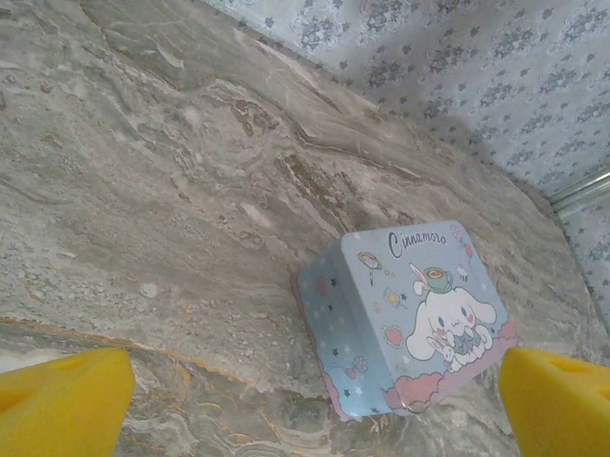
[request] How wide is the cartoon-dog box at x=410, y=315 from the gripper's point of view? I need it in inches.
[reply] 5 inches
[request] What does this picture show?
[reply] A pale blue box decorated with a white cartoon character sits on a grey-brown marbled surface, with yellow gripper fingers at the bottom edges and a floral-patterned backdrop behind.
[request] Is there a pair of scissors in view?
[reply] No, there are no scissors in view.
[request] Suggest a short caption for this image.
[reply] Cartoon-decorated box on a marbled surface
